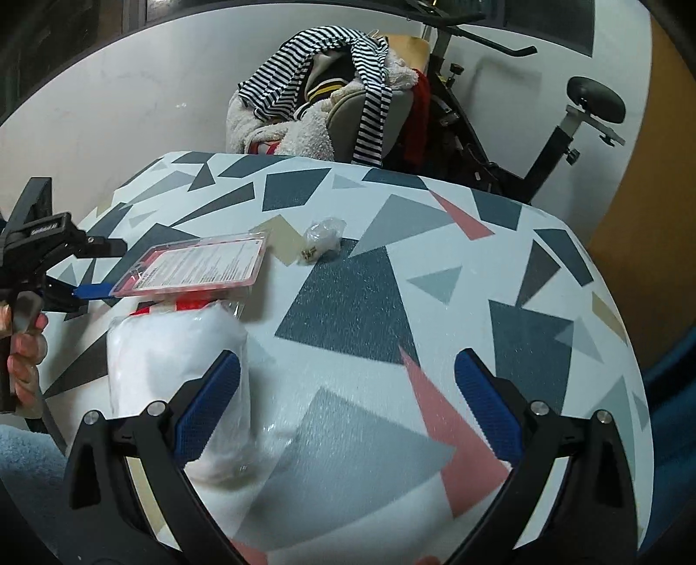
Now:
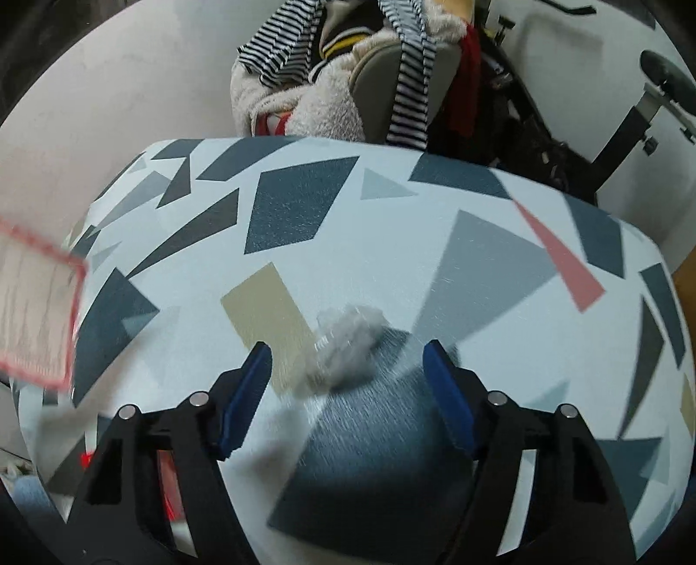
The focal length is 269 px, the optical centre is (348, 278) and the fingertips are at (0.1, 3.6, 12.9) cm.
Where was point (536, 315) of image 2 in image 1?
[436, 238]
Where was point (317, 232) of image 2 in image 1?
[306, 202]
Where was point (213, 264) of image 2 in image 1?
[241, 216]
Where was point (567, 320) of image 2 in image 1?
[461, 242]
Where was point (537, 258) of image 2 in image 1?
[441, 215]
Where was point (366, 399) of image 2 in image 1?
[336, 265]
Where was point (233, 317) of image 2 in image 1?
[258, 236]
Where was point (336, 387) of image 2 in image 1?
[319, 258]
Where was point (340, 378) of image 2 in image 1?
[322, 253]
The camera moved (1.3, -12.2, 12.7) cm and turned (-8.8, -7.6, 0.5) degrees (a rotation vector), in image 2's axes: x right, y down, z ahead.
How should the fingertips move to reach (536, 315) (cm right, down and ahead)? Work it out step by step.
Same point in image 1: (436, 238)
Lens distortion: too large to triangulate
Depth by eye ≈ 15.5 cm
Right of the camera ≈ 13.3 cm
Down from the camera ≈ 2.6 cm
Offset = (right, down, depth) − fingertips = (13.3, 2.6, 15.5) − (0.1, 3.6, 12.9) = (13.2, -1.0, 2.6) cm
Would the fingertips close on that exact spot? no
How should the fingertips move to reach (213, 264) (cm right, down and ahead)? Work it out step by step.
Same point in image 1: (241, 216)
Lens distortion: too large to triangulate
Depth by eye ≈ 20.3 cm
Right of the camera ≈ -11.2 cm
Down from the camera ≈ -1.1 cm
Offset = (right, down, depth) − fingertips = (-11.2, -1.1, 20.3) − (0.1, 3.6, 12.9) = (-11.3, -4.7, 7.4) cm
Would the fingertips close on that exact spot? no
